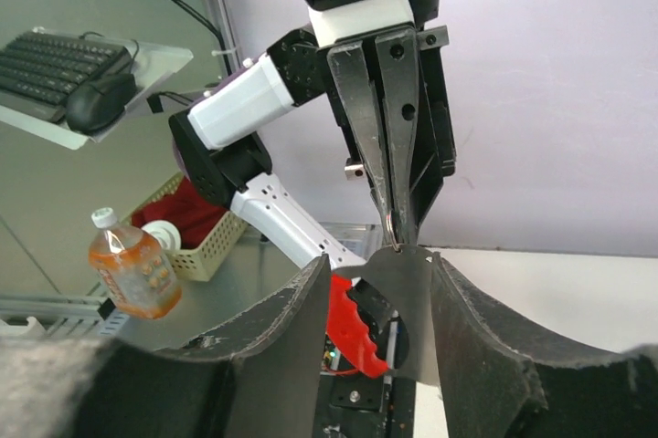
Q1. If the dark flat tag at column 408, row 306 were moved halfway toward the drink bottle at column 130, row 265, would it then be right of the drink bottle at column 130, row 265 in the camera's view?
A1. yes

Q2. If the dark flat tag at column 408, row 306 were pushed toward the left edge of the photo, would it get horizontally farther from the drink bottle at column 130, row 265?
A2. no

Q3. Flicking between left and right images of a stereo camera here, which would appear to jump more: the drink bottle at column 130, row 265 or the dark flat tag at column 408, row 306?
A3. the dark flat tag

